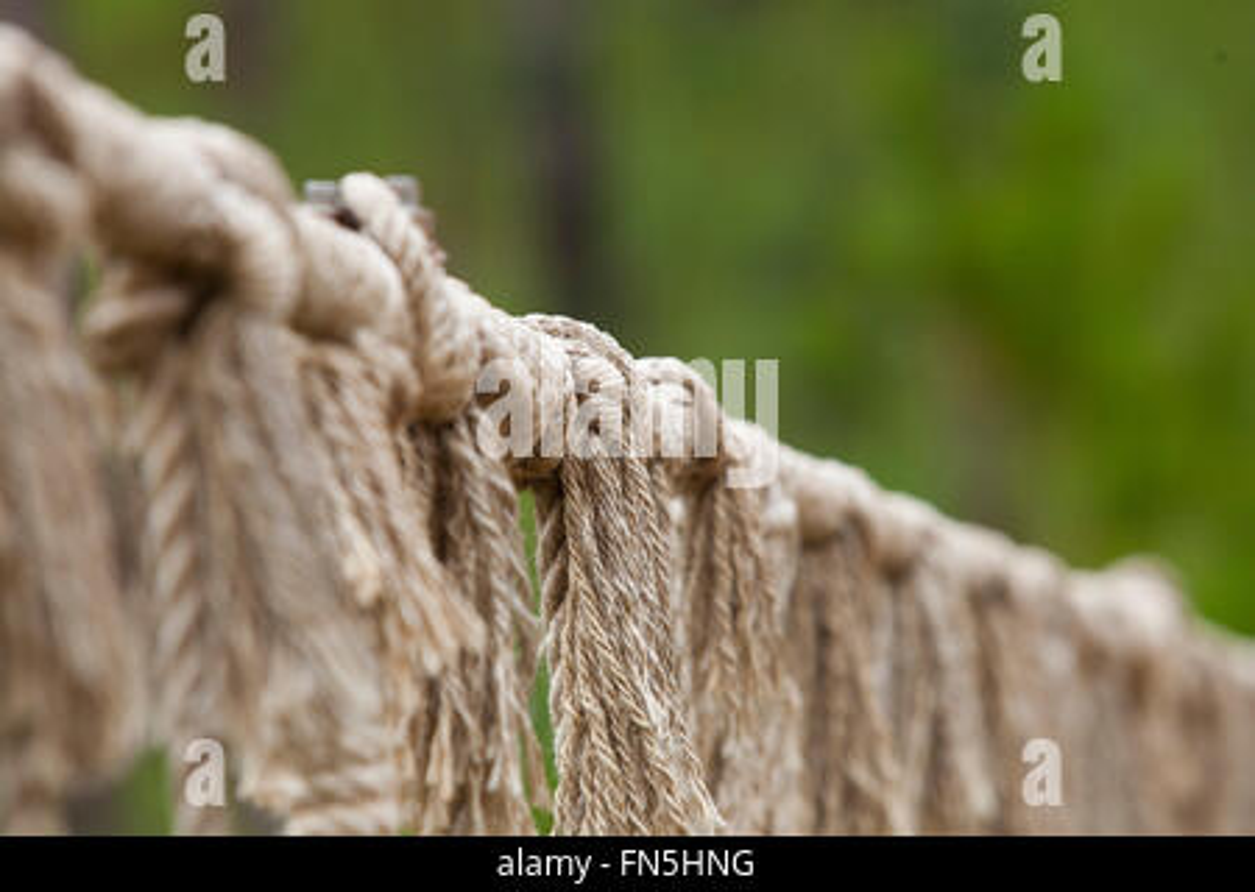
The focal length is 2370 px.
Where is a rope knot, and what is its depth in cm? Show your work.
Pixel: (425, 299)
Endpoints: (369, 174), (464, 405)
Apparent span = √((464 - 369)² + (405 - 174)²) = 250 px
True span ≈ 8.5 cm
Distance = focal length × true span / apparent span = 2370 × 8.5 / 250 = 80.6 cm
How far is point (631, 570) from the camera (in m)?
0.88
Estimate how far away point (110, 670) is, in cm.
64.8
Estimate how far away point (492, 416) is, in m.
0.85
